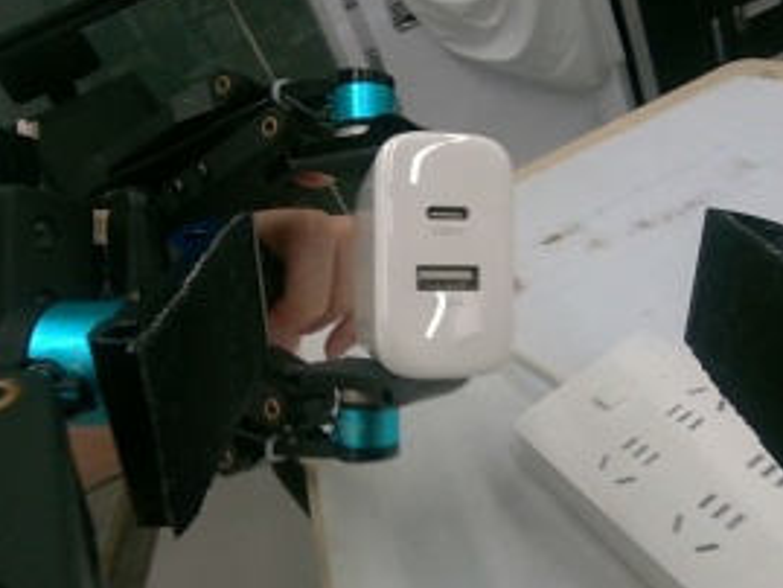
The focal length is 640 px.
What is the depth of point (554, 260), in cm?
48.0
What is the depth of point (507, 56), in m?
1.77
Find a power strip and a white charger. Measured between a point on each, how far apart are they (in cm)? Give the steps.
Power strip: pixel (653, 458), depth: about 25.6 cm
White charger: pixel (435, 205), depth: about 12.1 cm
Offset across the image: about 12.4 cm
Depth offset = 25.6 - 12.1 = 13.5 cm
Total distance = sqrt(offset across the image^2 + depth offset^2) = sqrt(12.4^2 + 13.5^2) = 18.3 cm
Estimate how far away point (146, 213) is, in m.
0.18
